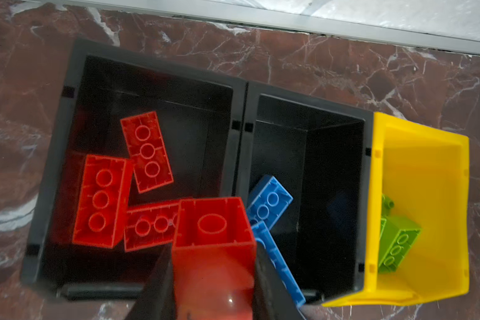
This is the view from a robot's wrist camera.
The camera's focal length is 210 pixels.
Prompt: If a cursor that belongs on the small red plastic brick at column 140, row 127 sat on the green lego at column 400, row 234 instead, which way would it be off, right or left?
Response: right

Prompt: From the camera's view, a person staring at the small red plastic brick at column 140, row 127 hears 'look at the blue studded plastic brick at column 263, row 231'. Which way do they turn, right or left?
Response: right

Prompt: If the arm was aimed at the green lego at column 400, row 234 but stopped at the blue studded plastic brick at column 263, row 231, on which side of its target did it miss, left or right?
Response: left

